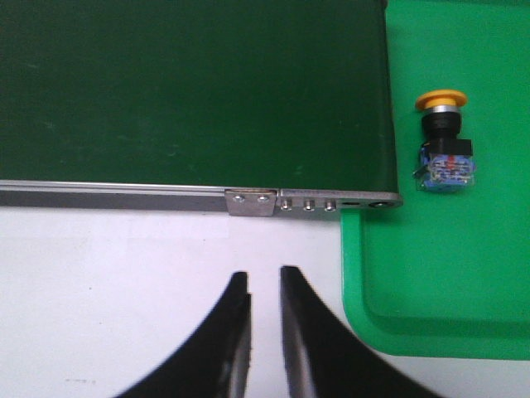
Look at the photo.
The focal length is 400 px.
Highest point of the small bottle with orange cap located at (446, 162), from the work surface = 0.033 metres
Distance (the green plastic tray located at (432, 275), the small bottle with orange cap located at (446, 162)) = 0.085 metres
